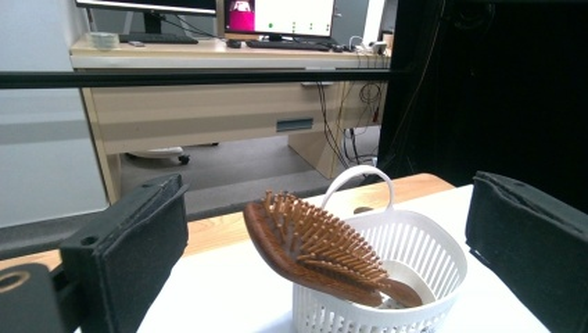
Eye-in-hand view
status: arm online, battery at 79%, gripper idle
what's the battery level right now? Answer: 79%
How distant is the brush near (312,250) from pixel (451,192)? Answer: About 18.8 in.
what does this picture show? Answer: it shows a gripper's view of a white basket holding a wooden hairbrush, with an office desk in the background.
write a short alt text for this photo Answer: a wooden hairbrush rests in a white plastic basket between two dark gripper fingers.
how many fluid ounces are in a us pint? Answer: 16 fluid ounces
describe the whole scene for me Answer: a brown hairbrush with its bristles facing up sits in a white slotted basket on a table with a white covering. dark gripper fingers come in from both sides. behind it there's a light wood desk with monitors, a keyboard and some hanging cables.
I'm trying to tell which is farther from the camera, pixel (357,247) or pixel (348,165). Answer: Pixel (348,165).
